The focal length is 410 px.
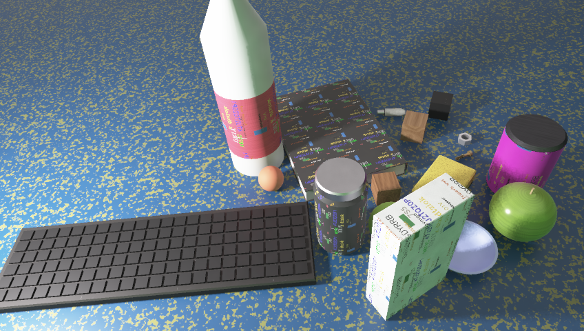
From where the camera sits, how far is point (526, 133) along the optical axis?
0.54m

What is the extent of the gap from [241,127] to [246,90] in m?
0.07

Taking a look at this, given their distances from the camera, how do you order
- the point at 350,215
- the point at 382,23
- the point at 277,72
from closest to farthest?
the point at 350,215 < the point at 277,72 < the point at 382,23

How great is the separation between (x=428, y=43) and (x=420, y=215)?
0.63 m

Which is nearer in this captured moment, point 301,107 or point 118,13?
point 301,107

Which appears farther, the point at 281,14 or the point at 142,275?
the point at 281,14

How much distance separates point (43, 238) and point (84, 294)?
13.1 centimetres

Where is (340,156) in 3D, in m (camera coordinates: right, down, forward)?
(0.077, -0.015, 0.657)

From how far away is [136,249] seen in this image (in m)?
0.58

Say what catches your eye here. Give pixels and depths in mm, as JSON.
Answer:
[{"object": "nut", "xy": [464, 138], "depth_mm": 697}, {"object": "box", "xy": [415, 243], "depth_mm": 398}, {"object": "book", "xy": [333, 133], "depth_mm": 696}, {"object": "cube", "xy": [414, 127], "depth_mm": 679}]

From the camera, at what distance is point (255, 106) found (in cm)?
57.9

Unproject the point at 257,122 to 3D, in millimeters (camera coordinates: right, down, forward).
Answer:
(-49, -62, 599)

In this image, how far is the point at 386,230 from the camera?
0.39 m

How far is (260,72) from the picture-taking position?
1.805 feet

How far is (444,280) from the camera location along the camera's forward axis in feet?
1.72

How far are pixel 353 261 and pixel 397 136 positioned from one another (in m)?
0.26

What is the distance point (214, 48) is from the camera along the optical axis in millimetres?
516

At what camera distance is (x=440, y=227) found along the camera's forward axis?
0.41m
